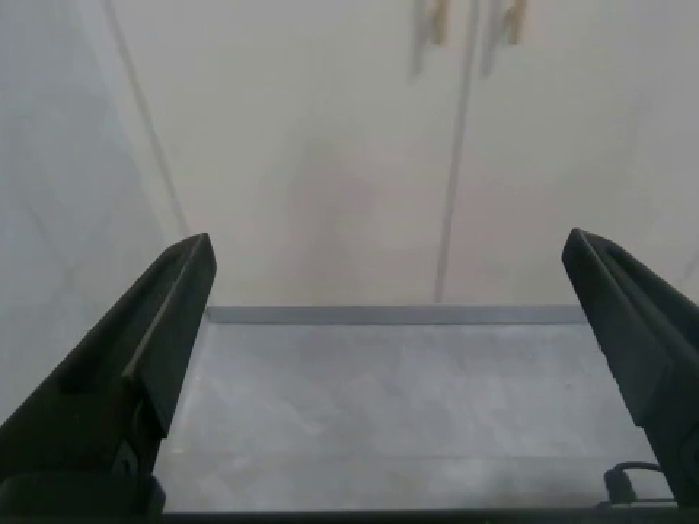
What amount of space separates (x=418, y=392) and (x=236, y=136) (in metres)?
0.509

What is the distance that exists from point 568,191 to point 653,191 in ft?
0.403

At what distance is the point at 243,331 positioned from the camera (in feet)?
2.967

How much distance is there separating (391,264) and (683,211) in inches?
17.37

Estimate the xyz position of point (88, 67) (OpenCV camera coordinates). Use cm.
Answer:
(-28.9, -21.4, 52.5)

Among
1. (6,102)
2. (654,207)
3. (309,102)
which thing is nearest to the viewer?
(6,102)

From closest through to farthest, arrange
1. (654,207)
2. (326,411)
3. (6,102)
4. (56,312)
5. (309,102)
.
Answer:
(6,102) → (56,312) → (309,102) → (654,207) → (326,411)

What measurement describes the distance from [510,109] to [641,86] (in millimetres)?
156

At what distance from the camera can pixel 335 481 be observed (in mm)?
711

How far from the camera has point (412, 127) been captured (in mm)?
597

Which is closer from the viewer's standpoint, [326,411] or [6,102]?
[6,102]

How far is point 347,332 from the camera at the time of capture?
2.960 ft

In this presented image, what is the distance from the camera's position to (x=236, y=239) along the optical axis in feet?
2.365

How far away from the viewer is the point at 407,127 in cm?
59.7

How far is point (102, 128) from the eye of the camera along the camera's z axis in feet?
1.821

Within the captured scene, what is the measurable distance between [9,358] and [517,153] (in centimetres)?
60.6

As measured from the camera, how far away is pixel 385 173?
2.110 ft

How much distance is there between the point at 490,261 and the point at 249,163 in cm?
39.7

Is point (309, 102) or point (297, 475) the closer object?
point (309, 102)

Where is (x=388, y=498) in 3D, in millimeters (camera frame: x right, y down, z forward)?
(56, 349, 691)

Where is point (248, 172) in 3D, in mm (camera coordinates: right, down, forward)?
(-137, -121, 643)

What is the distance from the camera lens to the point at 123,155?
0.601 metres

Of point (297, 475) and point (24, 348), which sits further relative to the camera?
point (297, 475)
